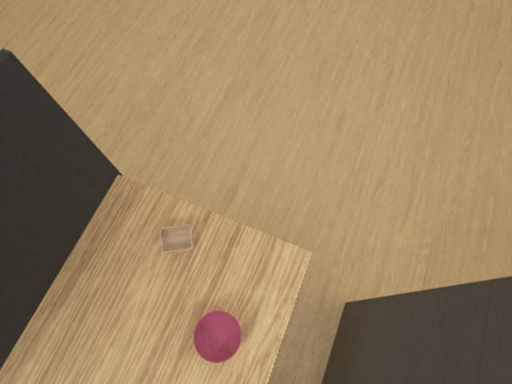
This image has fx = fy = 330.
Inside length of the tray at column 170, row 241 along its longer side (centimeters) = 9
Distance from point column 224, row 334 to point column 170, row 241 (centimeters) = 32
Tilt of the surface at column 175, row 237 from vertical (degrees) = 90
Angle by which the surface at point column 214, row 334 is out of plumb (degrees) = 90
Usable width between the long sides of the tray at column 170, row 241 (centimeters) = 7
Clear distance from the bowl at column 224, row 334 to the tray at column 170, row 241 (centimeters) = 20
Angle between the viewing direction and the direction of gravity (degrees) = 21
